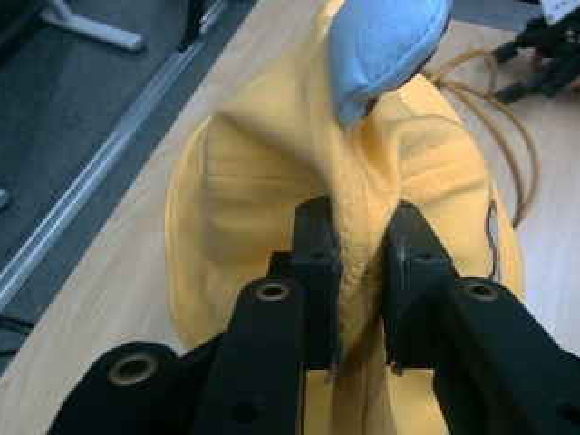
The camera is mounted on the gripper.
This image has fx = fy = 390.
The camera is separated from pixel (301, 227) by 9.3 centimetres.
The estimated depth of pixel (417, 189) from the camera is 12.3 centimetres.
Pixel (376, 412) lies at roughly 9.0 centimetres from the camera.
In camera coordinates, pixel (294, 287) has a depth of 7.4 centimetres.
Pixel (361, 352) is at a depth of 9.2 centimetres.
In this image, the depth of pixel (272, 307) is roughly 6.9 centimetres.
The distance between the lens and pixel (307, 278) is 7.9 centimetres.
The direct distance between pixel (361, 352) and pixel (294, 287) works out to 3.0 centimetres.
